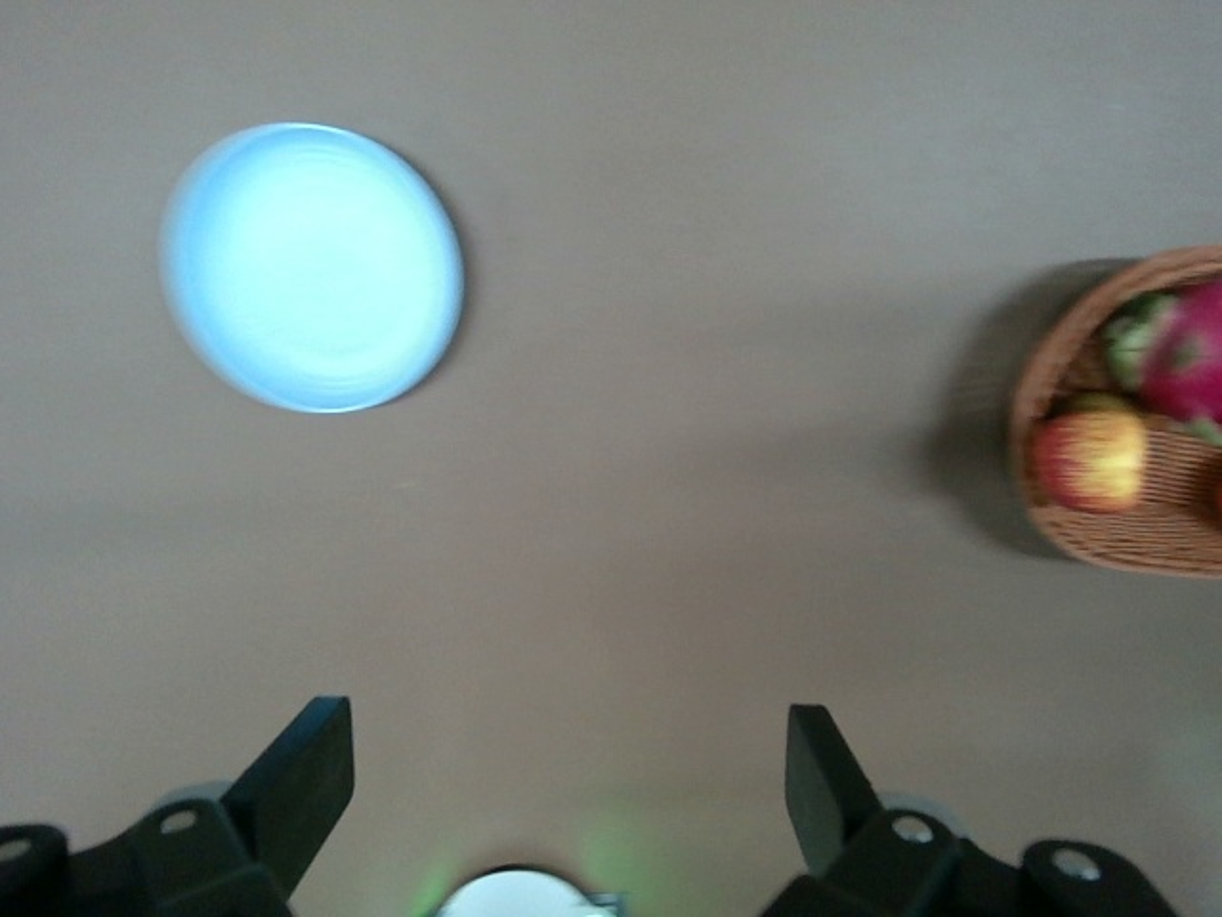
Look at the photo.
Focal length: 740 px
- the blue plate span across: 22.5 centimetres.
- estimated depth of the apple: 48.2 centimetres.
- sensor-to-blue plate distance: 54.0 centimetres.
- the apple near (1089, 457) distance from the blue plate near (310, 268): 55.6 centimetres.
